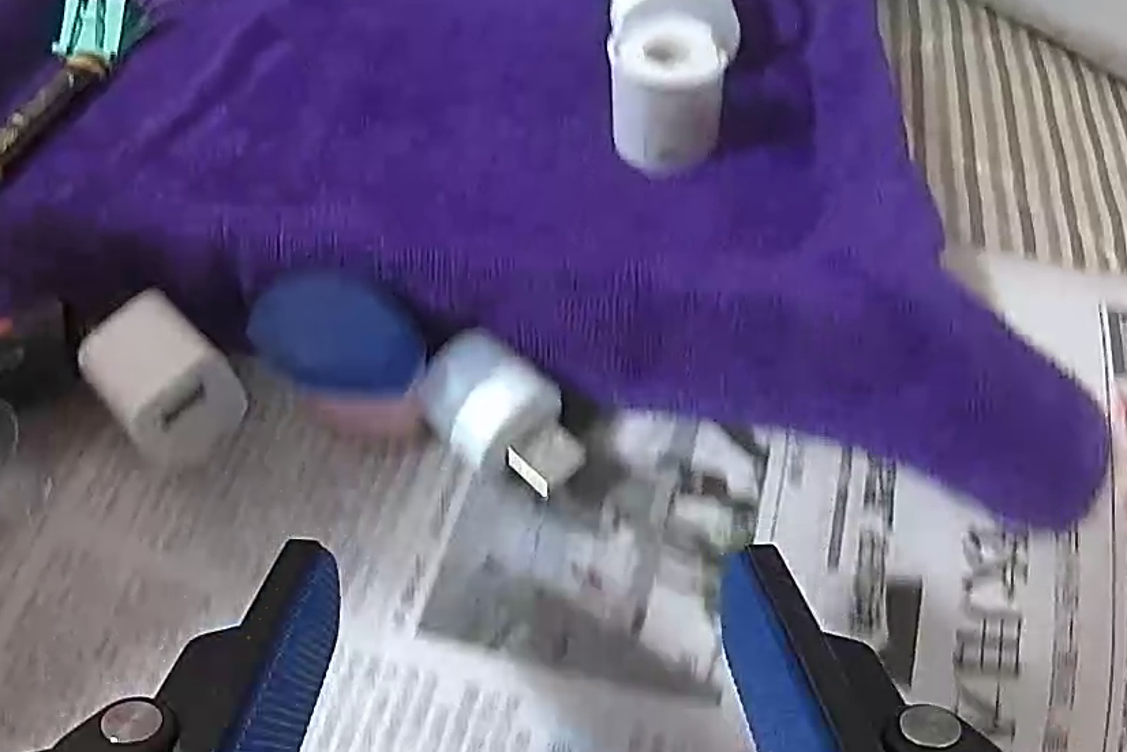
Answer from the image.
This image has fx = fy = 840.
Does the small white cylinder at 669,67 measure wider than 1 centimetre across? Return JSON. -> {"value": true}
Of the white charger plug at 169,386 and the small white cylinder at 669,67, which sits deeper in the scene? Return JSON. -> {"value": "small white cylinder"}
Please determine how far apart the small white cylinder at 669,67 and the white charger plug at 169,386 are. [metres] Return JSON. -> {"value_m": 0.139}
